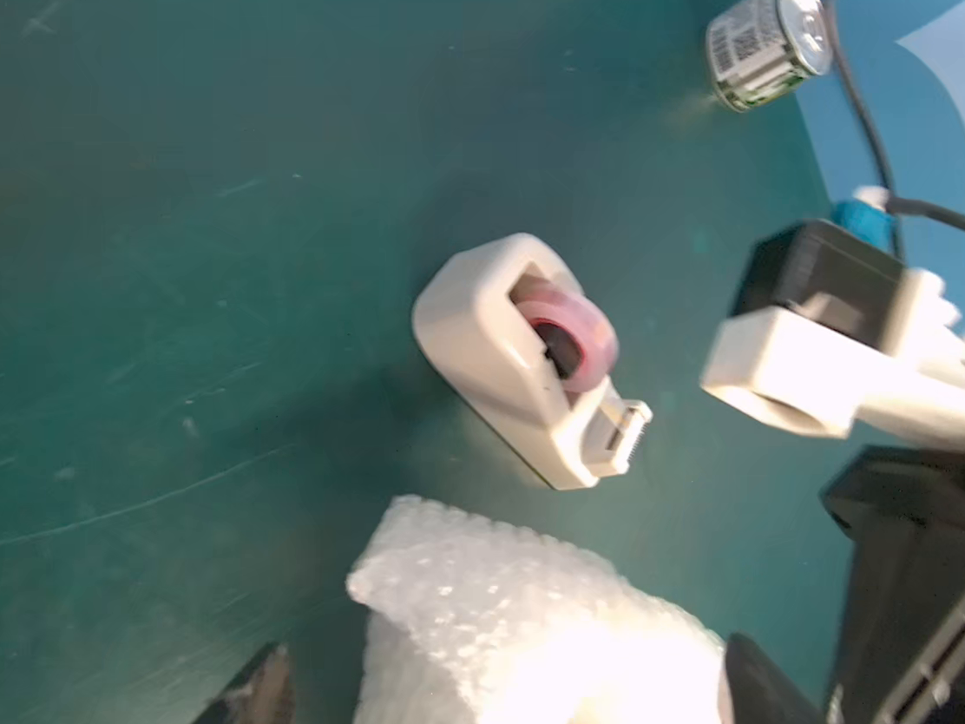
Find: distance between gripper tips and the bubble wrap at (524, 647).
~86 millimeters
